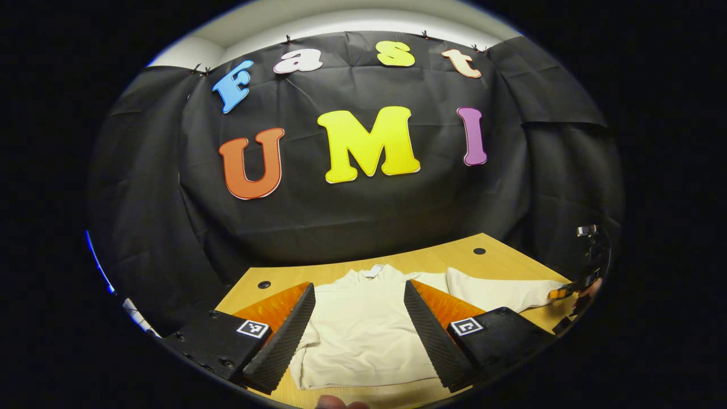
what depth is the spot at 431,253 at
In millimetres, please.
696 mm
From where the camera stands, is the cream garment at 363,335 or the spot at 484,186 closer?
The cream garment at 363,335
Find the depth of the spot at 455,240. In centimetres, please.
78.1 cm
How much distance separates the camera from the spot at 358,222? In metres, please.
0.709 m
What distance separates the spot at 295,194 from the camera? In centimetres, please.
65.6 cm
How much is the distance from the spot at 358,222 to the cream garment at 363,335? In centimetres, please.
47.9 cm
